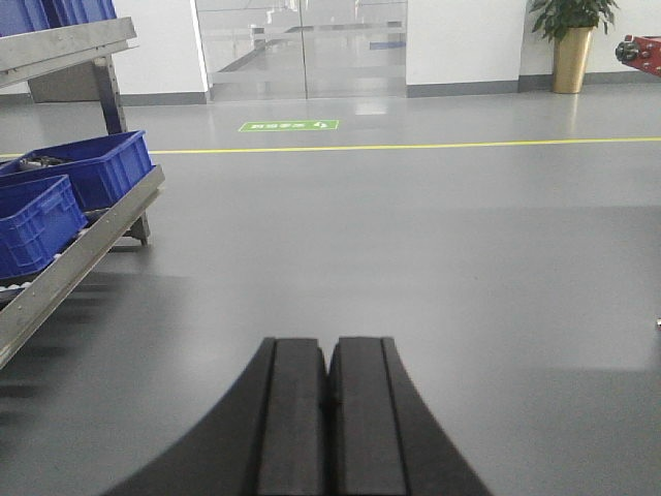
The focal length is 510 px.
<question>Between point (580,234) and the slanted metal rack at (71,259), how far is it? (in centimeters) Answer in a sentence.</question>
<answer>Taking depth into account, the slanted metal rack at (71,259) and point (580,234) are 184.6 cm apart.</answer>
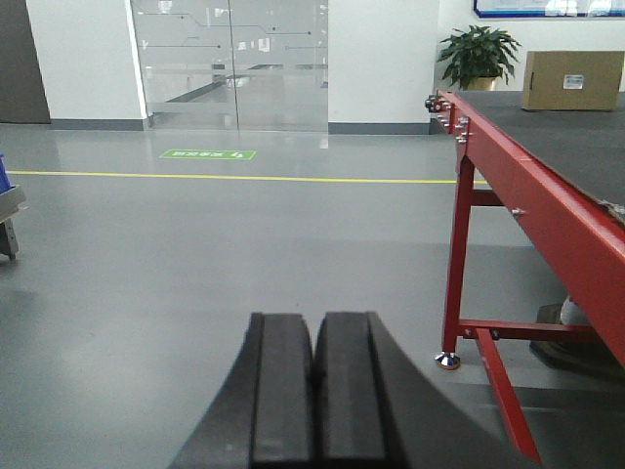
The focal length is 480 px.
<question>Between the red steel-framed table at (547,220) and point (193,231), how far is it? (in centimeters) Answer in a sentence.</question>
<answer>Taking depth into account, point (193,231) and the red steel-framed table at (547,220) are 201.1 cm apart.</answer>
